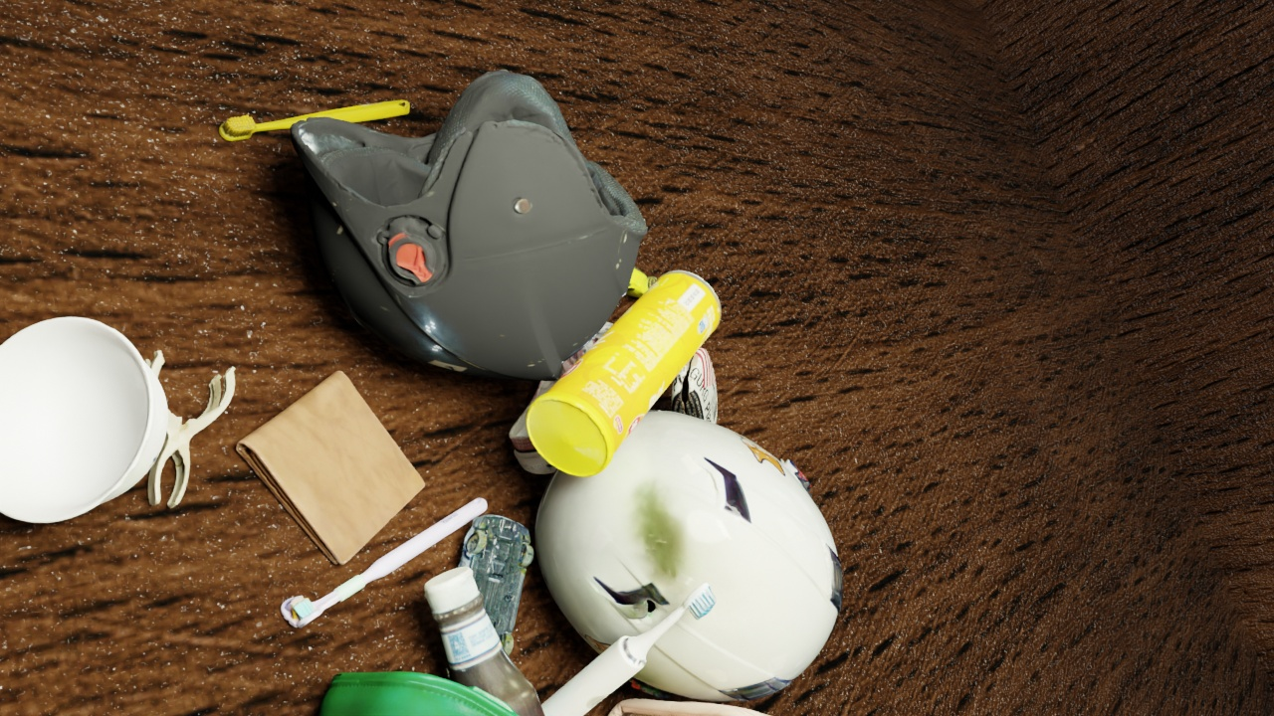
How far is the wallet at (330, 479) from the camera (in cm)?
68.0
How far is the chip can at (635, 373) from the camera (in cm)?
73.4
